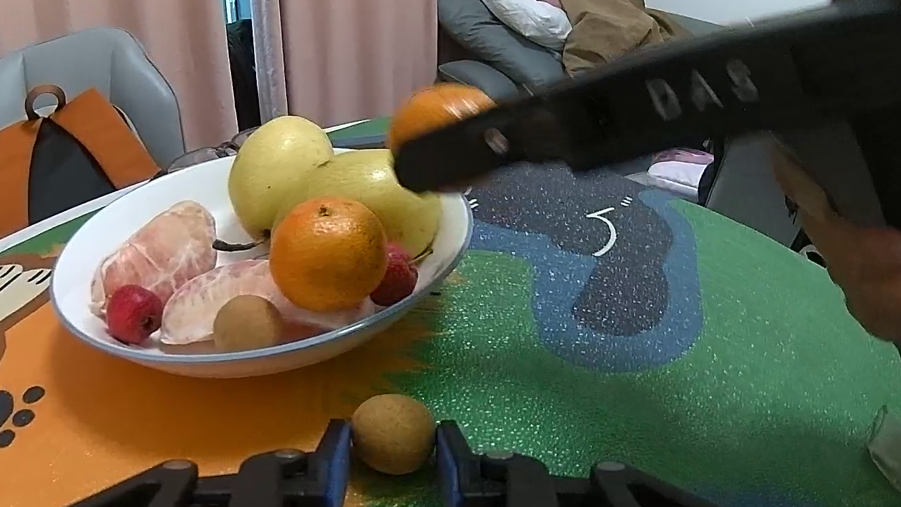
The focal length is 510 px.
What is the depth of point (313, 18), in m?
1.444
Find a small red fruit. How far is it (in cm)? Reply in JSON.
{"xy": [133, 310], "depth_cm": 18.5}
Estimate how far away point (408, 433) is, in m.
0.149
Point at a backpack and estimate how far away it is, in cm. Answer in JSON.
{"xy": [42, 165], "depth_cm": 52.1}
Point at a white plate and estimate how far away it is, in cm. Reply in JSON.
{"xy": [201, 184], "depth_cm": 29.2}
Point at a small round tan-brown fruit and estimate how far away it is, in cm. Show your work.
Position in the image: (391, 428)
Opposite edges: (393, 394), (393, 474)
Size in pixels = 474 - 394 = 80 px
True size: about 2.5 cm
Depth = focal length * true size / size in pixels = 510 * 2.5 / 80 = 15.9 cm
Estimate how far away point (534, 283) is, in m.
0.253
